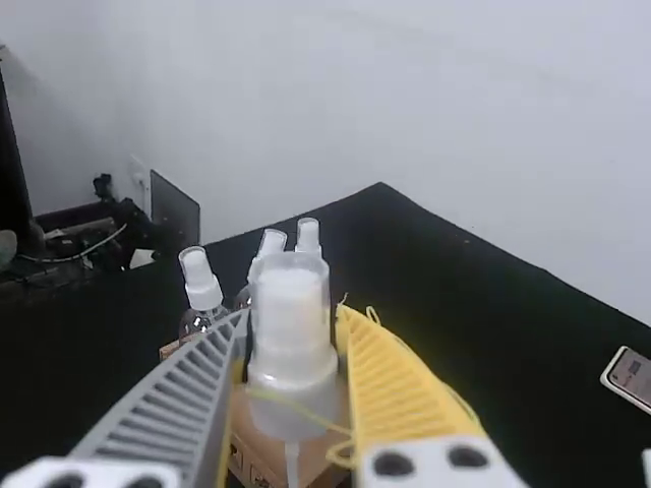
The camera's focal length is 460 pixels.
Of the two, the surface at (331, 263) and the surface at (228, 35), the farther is the surface at (228, 35).
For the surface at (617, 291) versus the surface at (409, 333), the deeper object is the surface at (617, 291).
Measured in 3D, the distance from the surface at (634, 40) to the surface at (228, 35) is 30.6 inches.
